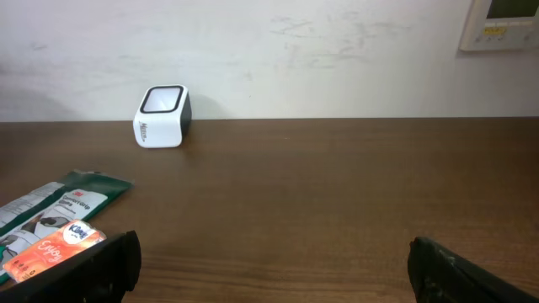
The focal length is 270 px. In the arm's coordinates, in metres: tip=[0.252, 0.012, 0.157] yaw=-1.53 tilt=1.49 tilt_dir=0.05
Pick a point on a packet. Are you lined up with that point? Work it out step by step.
Packet: pixel (76, 236)
Spot straight below the gripper: below the picture
Error right in the picture ≈ -0.221 m
Error up in the picture ≈ 0.147 m
Picture right, in the arm's axes = (cos(yaw), sin(yaw)) = (cos(-1.53), sin(-1.53)) = (0.041, -0.999)
Picture up, in the arm's axes = (-sin(yaw), cos(yaw)) = (0.999, 0.041)
Move = error right · picture right + error up · picture up = -0.221 · (0.041, -0.999) + 0.147 · (0.999, 0.041) = (0.138, 0.227) m
Target = tip + move = (0.252, 0.012) + (0.138, 0.227) = (0.390, 0.239) m
Length of the move = √(0.138² + 0.227²) = 0.266 m
Lined up (within 0.02 m)? 0.266 ≥ 0.02, so no
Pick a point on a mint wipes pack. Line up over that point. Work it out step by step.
Mint wipes pack: pixel (70, 199)
Spot straight below the gripper: below the picture
Error right in the picture ≈ -0.285 m
Error up in the picture ≈ 0.227 m
Picture right, in the arm's axes = (cos(yaw), sin(yaw)) = (cos(-1.53), sin(-1.53)) = (0.041, -0.999)
Picture up, in the arm's axes = (-sin(yaw), cos(yaw)) = (0.999, 0.041)
Move = error right · picture right + error up · picture up = -0.285 · (0.041, -0.999) + 0.227 · (0.999, 0.041) = (0.215, 0.294) m
Target = tip + move = (0.252, 0.012) + (0.215, 0.294) = (0.467, 0.306) m
Length of the move = √(0.215² + 0.294²) = 0.364 m
Lined up already (within 0.02 m)? 0.364 ≥ 0.02, so no
